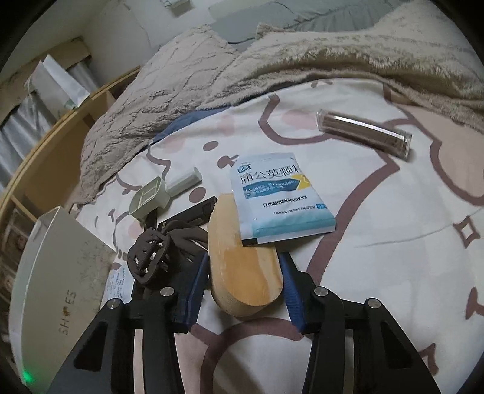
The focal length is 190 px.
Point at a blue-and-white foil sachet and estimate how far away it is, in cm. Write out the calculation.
Pixel: (281, 197)
Edges: (235, 203), (315, 189)
Span in pixels = √((315 − 235)² + (203 − 189)²) = 81 px
True span ≈ 6.1 cm
Distance = focal length × true span ÷ span in pixels = 190 × 6.1 ÷ 81 = 14.3 cm
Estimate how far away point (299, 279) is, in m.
0.088
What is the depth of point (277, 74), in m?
0.252
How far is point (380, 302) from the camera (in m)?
0.062
